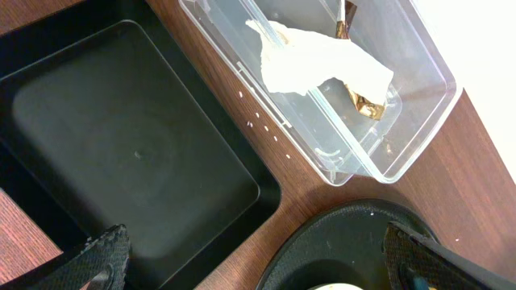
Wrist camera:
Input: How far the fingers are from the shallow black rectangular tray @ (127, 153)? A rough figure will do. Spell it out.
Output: twenty-two centimetres
